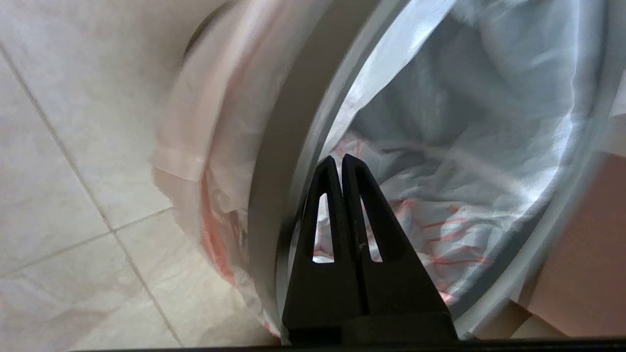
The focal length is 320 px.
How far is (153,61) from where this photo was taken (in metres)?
0.322

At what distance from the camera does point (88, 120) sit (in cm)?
31.2

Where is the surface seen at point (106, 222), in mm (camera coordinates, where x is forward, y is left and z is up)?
(358, 234, -49)

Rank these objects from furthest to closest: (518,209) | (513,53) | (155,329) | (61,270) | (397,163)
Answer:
(155,329) > (61,270) > (397,163) > (518,209) > (513,53)

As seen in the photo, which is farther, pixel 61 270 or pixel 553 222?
pixel 61 270

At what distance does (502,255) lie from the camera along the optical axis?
22.7cm

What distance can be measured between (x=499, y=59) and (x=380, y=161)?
0.379 feet

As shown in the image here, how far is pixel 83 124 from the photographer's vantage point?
0.311 metres

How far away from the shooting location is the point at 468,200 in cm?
23.7

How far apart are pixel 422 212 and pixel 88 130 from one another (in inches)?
12.90

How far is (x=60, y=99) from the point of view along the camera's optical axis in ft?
0.969

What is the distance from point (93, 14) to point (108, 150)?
0.129 metres

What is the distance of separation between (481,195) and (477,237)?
1.22 inches

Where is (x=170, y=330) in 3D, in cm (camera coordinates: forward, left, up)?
(46.2, 20.8, -22.2)

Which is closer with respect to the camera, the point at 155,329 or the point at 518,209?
the point at 518,209

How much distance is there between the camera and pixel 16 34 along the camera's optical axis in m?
0.267

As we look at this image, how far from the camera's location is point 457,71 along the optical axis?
0.221 meters

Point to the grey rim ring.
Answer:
[279,161]
